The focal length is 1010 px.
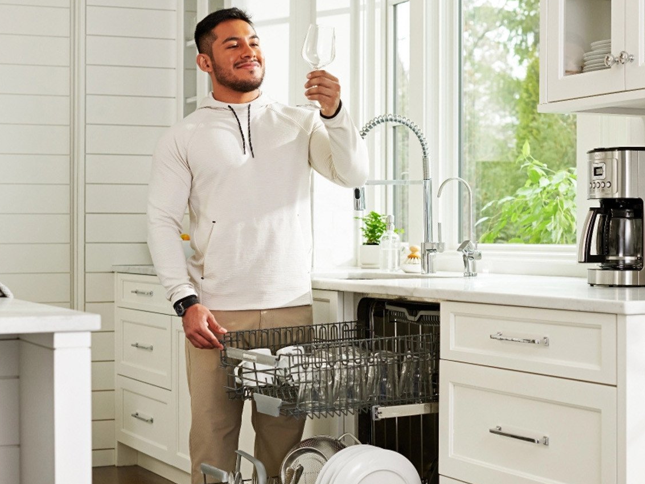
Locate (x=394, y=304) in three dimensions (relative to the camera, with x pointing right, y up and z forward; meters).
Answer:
(0.22, -0.19, 3.05)

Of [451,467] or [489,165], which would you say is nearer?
[451,467]

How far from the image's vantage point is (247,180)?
9.47ft

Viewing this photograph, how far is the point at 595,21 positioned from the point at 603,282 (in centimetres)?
68

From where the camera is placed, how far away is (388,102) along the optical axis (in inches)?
162

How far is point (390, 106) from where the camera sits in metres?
4.11

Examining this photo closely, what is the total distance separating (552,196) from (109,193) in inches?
85.5

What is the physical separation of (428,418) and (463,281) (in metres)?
0.55

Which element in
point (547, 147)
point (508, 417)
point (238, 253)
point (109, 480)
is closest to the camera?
point (508, 417)

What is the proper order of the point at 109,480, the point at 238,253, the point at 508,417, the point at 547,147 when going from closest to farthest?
the point at 508,417 → the point at 238,253 → the point at 547,147 → the point at 109,480

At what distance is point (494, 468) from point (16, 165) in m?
2.93

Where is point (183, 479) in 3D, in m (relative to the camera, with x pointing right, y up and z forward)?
(-0.56, -0.97, 4.10)

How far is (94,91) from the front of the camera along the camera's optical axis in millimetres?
4645

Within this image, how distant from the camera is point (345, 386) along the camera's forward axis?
8.26 feet

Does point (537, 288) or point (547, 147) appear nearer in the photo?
point (537, 288)

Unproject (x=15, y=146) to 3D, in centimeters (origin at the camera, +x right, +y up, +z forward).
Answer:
(-139, 43, 455)

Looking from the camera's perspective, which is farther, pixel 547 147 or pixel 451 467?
pixel 547 147

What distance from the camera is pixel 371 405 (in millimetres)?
2518

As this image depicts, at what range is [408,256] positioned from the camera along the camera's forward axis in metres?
3.57

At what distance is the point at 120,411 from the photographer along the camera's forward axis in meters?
4.57

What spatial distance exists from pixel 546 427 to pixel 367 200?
2.00 meters

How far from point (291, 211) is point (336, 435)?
73 cm

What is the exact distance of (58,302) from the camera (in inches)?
182
